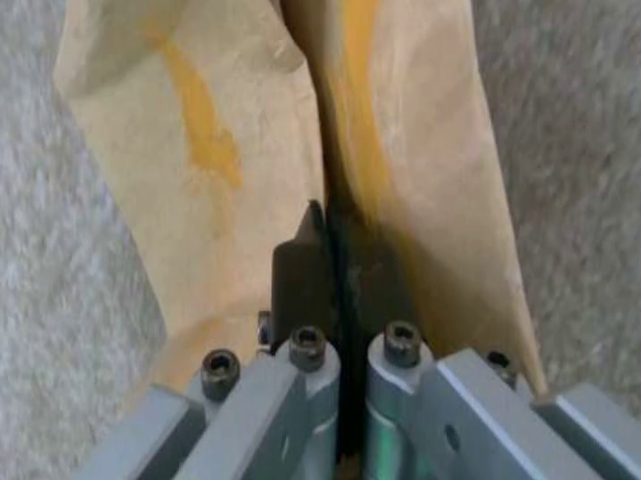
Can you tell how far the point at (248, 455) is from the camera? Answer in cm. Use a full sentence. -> The depth of the point at (248, 455) is 7 cm.
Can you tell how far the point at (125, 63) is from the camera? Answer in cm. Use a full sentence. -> The depth of the point at (125, 63) is 17 cm.
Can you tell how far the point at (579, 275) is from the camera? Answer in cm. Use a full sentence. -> The depth of the point at (579, 275) is 13 cm.
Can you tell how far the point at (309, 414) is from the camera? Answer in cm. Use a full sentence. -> The depth of the point at (309, 414) is 9 cm.
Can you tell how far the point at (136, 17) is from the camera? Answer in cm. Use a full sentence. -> The depth of the point at (136, 17) is 16 cm.
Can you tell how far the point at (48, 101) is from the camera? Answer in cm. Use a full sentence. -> The depth of the point at (48, 101) is 21 cm.
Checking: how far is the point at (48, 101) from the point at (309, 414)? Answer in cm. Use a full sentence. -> Between the point at (48, 101) and the point at (309, 414), the distance is 20 cm.
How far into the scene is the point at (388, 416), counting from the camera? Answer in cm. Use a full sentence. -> From the viewpoint of this photo, the point at (388, 416) is 9 cm away.
